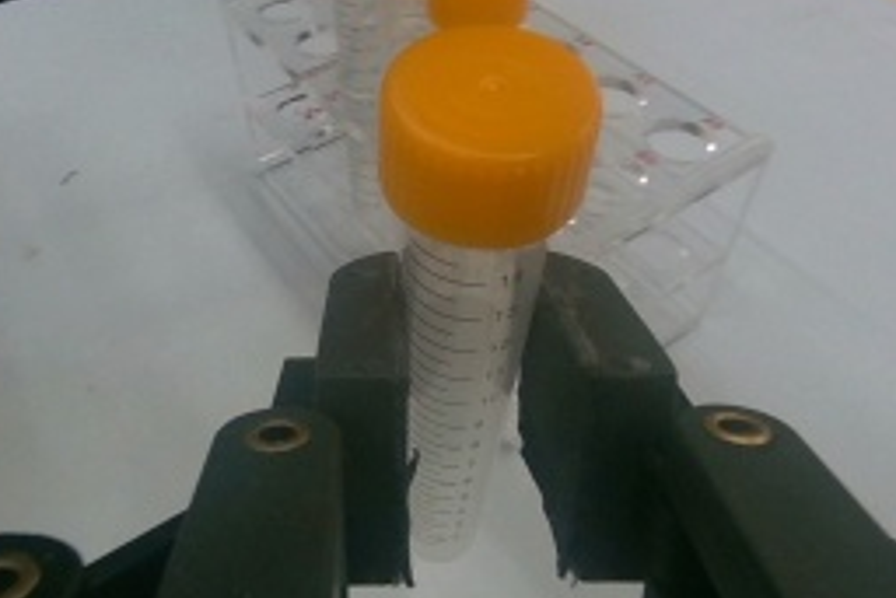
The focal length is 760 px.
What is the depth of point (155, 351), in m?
0.244
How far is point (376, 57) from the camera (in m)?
0.189
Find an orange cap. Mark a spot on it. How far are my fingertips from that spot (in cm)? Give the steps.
Where the fingertips would meet: at (468, 369), depth ≈ 11.2 cm
Orange cap: at (488, 110), depth ≈ 6.2 cm
Ahead = object depth − fingertip depth = 6.2 − 11.2 = -5.0 cm
Right of the fingertips ≈ -0.2 cm
Down from the fingertips ≈ -2.4 cm
Total distance = √(ahead² + right² + down²) = √((-5.0)² + (-0.2)² + (-2.4)²) = 5.5 cm
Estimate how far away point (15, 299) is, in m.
0.259
